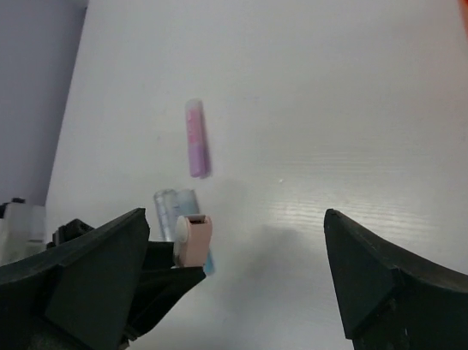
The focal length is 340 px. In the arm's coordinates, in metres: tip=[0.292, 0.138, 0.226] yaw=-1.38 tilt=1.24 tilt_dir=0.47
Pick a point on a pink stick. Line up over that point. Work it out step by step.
Pink stick: at (196, 138)
Where the gripper would land: (381, 243)
Gap right in the image ≈ -0.225 m
Gap up in the image ≈ 0.148 m
Image right, in the arm's axes = (cos(yaw), sin(yaw)) = (cos(-1.38), sin(-1.38)) = (0.190, -0.982)
Image up, in the arm's axes = (-sin(yaw), cos(yaw)) = (0.982, 0.190)
Move = gap right * image right + gap up * image up = -0.225 * (0.190, -0.982) + 0.148 * (0.982, 0.190) = (0.103, 0.249) m
Target = tip + move = (0.292, 0.138) + (0.103, 0.249) = (0.395, 0.387) m
Distance to move = sqrt(0.103^2 + 0.249^2) = 0.269 m
Lined up to begin with (within 0.02 m)? 0.269 >= 0.02, so no
